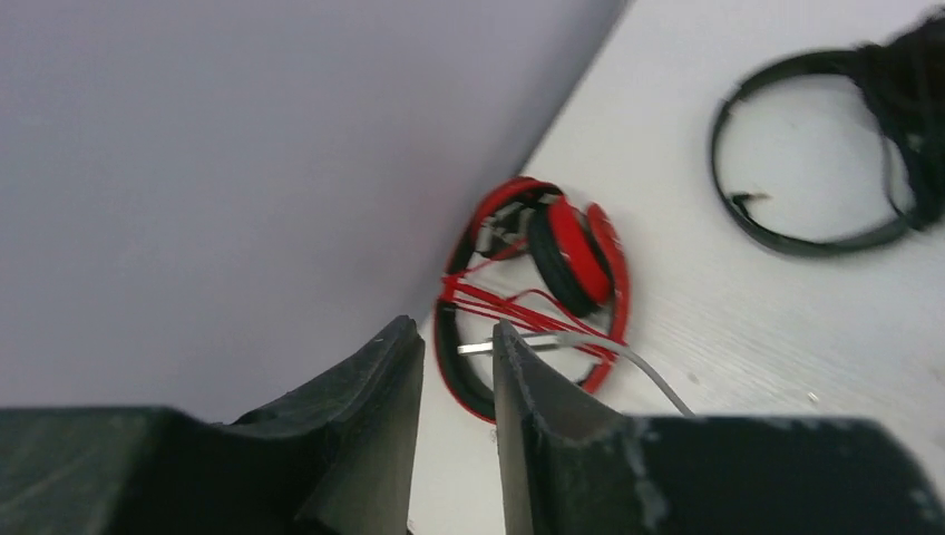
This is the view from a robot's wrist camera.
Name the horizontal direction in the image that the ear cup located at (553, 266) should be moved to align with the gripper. Left
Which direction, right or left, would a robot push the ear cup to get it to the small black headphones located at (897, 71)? Right
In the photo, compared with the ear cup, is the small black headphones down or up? Up
